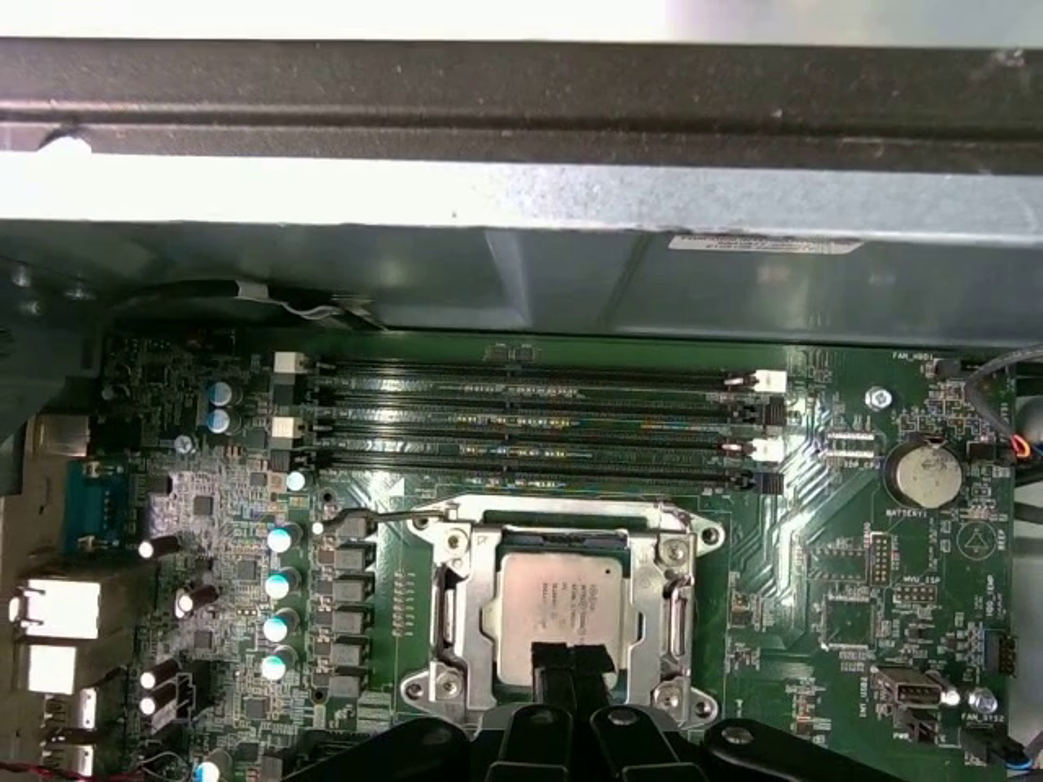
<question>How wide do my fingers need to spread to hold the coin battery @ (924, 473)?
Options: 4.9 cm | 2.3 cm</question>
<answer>2.3 cm</answer>
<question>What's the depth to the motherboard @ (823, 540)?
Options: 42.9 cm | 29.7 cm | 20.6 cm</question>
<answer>20.6 cm</answer>
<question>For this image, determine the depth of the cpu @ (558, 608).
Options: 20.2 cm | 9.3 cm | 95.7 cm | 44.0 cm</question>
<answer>20.2 cm</answer>
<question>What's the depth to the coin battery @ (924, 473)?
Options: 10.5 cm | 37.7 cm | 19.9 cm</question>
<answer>19.9 cm</answer>
